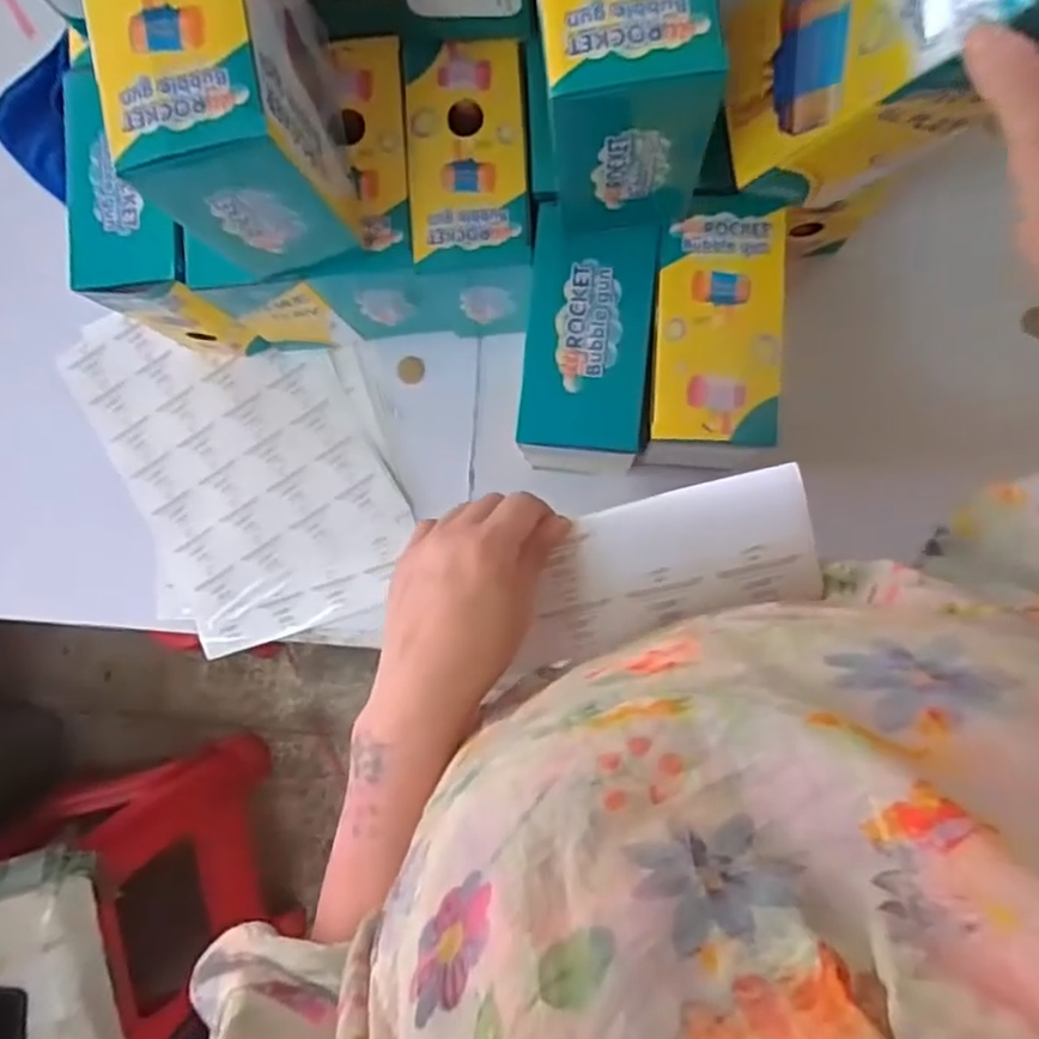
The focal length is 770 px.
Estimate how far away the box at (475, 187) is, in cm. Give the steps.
Endpoints: (464, 40), (476, 335)
True size: about 22.8 cm
Size in pixels = sqrt((476 - 464)^2 + (335 - 40)^2) = 295 px
Distance = focal length * true size / size in pixels = 770 * 22.8 / 295 = 59.5 cm
